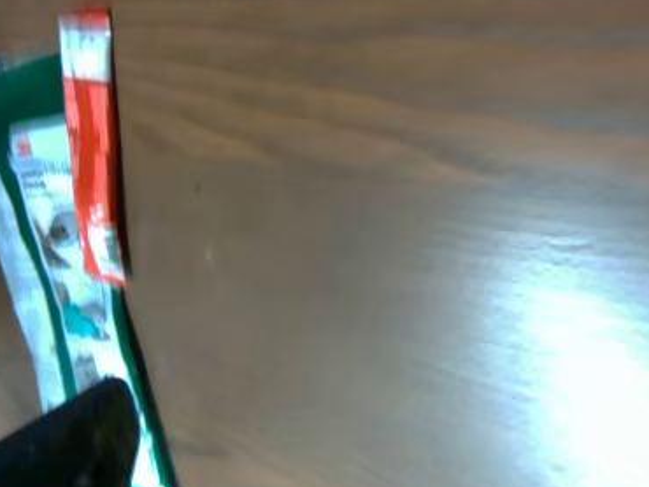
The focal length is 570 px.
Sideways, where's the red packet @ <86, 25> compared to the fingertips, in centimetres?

It's 15.9 centimetres left.

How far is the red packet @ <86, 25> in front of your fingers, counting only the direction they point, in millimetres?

About 229 millimetres, forward only.

